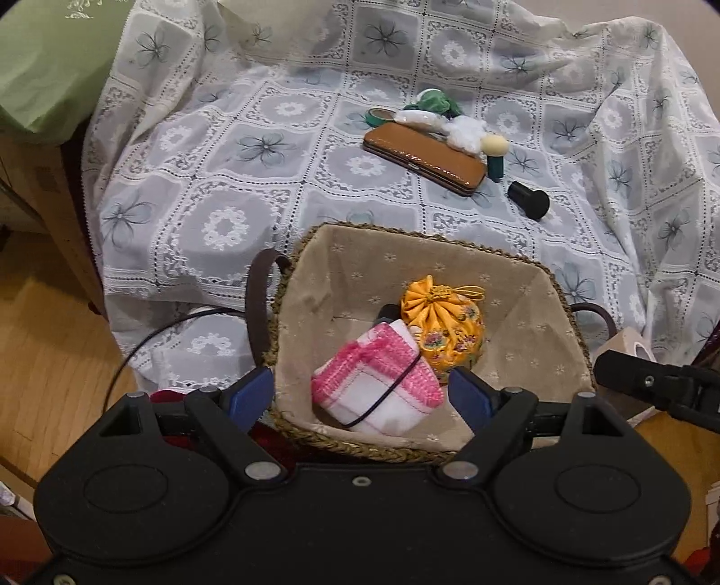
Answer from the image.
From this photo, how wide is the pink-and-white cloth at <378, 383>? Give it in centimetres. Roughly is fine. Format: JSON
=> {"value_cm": 7}
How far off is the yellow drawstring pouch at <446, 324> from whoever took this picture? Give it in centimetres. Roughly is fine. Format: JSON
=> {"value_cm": 27}
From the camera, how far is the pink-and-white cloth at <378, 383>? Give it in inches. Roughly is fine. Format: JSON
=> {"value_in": 8}
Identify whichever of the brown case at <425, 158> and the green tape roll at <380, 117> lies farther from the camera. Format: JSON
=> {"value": "green tape roll"}
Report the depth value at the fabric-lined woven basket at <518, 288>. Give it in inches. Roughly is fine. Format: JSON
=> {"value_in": 12}
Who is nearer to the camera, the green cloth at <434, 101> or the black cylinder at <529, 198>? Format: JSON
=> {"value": "black cylinder"}
